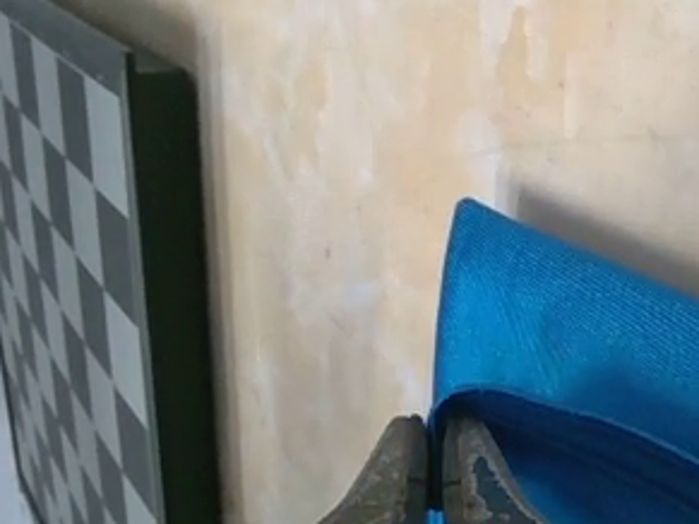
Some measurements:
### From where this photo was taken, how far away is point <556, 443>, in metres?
0.153 metres

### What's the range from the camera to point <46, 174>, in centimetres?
40.7 centimetres

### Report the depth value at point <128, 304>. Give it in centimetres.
33.0 centimetres

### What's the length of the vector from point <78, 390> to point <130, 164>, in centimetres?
15.5 centimetres

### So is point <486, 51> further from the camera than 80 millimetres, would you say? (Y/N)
Y

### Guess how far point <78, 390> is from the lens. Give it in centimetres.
42.8 centimetres

